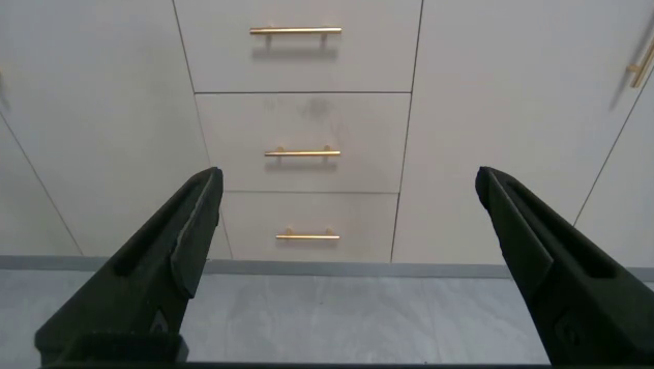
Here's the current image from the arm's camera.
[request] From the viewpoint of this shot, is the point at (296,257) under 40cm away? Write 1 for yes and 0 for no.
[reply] 0
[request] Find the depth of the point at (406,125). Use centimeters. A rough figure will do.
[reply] 66cm
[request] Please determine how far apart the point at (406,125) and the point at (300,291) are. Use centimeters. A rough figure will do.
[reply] 54cm
